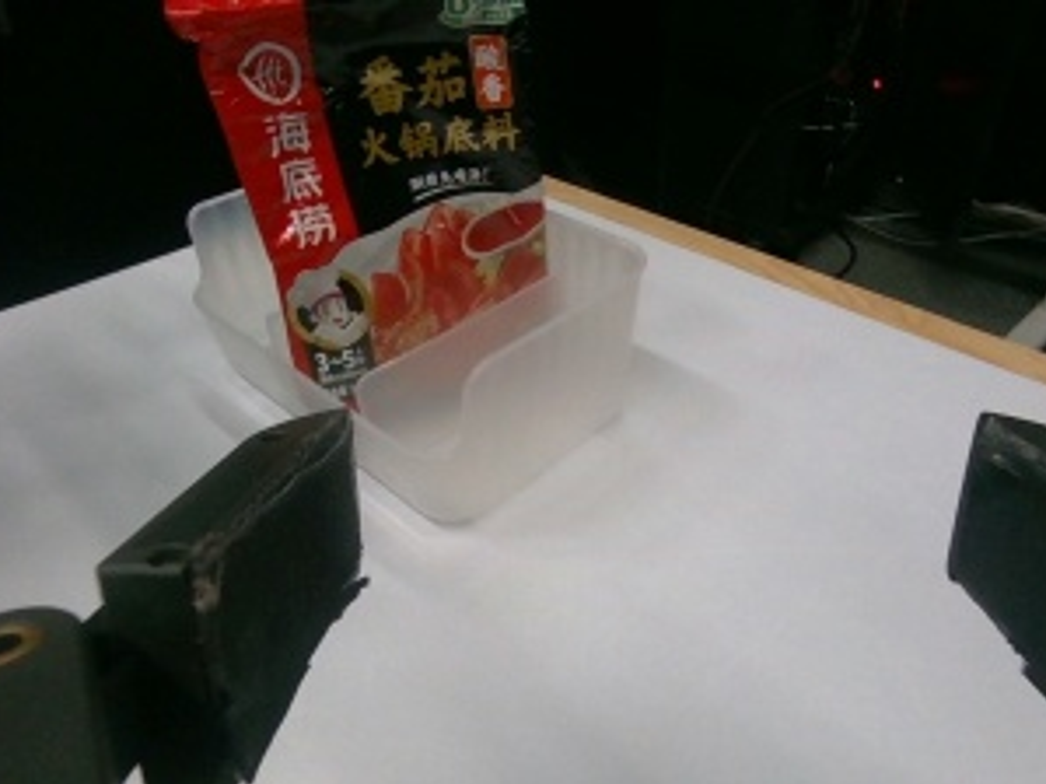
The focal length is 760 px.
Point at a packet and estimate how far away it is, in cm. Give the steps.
Pixel: (365, 89)
Opposite edges: (249, 202), (526, 101)
Size in the image = √((526 - 249)² + (202 - 101)²) = 295 px
Actual size ≈ 13.5 cm
Distance from the camera = focal length × actual size / size in the image = 760 × 13.5 / 295 = 34.8 cm
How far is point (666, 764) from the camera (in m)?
0.262
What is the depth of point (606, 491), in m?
0.366
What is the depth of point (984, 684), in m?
0.282
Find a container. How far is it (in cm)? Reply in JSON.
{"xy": [484, 404], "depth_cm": 30.5}
